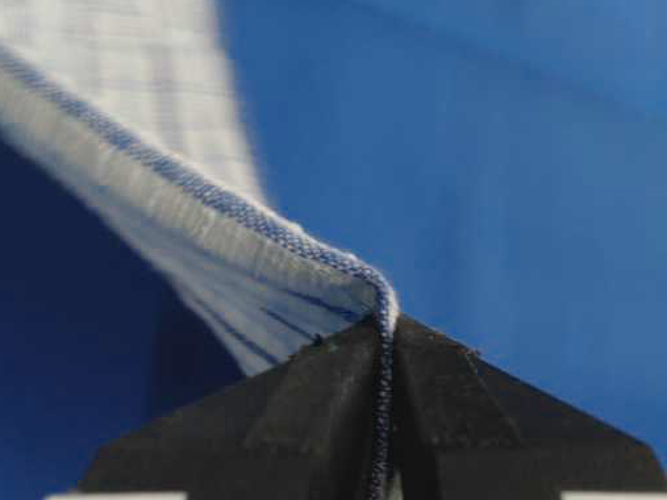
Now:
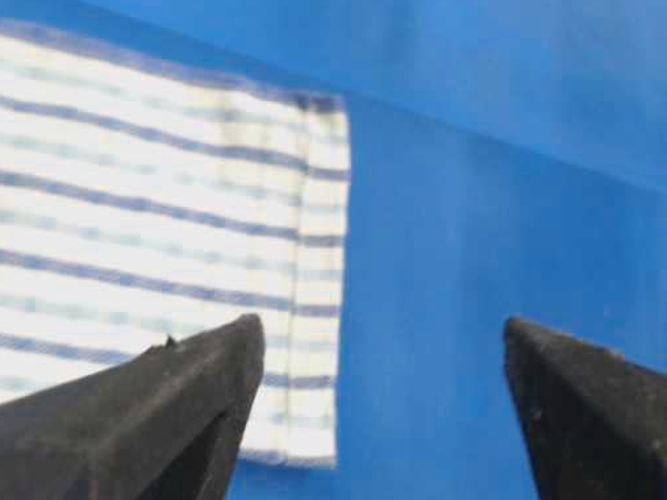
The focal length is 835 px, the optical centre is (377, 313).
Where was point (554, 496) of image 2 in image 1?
on the gripper
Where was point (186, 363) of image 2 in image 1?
on the gripper
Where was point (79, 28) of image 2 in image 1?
out of view
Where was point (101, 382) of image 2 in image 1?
on the gripper
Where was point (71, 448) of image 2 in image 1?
on the gripper
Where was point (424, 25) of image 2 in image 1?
out of view
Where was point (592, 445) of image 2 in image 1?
on the gripper
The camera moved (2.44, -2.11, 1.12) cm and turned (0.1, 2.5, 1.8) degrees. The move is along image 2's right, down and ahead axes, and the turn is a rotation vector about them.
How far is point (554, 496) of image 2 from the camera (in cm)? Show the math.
Match in image 1: it moves with the camera, so can't triangulate
Depth by eye: about 13.4 cm
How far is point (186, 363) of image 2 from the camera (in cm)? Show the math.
Match in image 1: it moves with the camera, so can't triangulate
Depth by eye: about 12.7 cm
